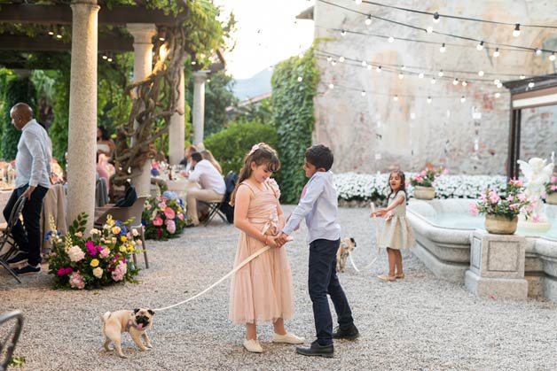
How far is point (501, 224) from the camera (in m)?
6.77
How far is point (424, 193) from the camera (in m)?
10.98
